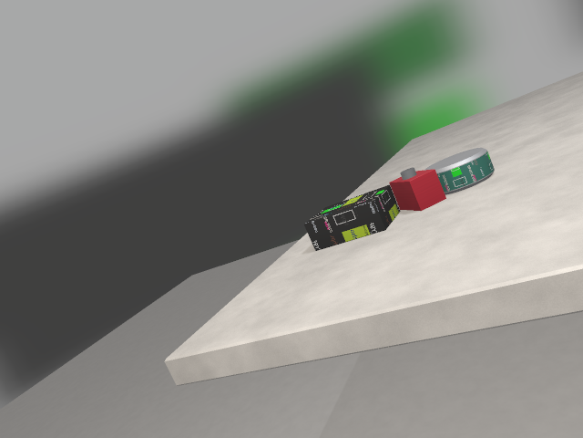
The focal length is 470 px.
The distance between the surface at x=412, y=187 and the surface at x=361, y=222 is 3.0 inches.
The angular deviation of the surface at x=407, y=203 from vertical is 0°.
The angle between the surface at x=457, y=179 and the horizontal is 90°.
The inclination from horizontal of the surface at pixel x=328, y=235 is 90°.
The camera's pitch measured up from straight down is 83°.
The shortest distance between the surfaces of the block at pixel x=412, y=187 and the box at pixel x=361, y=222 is 0.2 inches.
